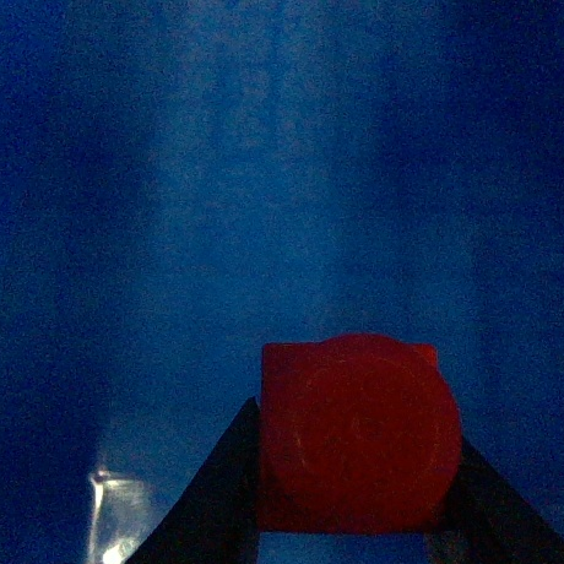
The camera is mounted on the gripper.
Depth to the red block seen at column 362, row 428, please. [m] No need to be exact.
Somewhere near 0.08 meters.
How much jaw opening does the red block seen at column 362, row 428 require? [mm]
30 millimeters, roughly.
